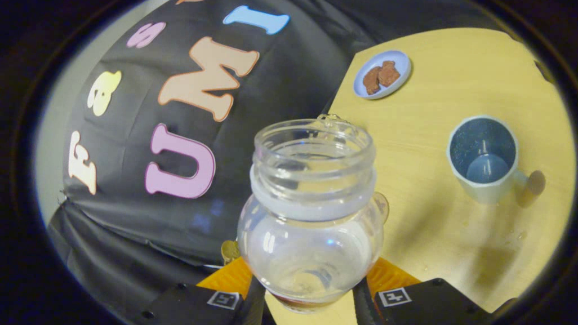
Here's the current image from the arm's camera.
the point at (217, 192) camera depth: 70.5 cm
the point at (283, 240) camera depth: 7.4 cm
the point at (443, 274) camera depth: 13.9 cm
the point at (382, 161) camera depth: 34.4 cm
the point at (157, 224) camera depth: 64.6 cm
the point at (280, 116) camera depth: 69.7 cm
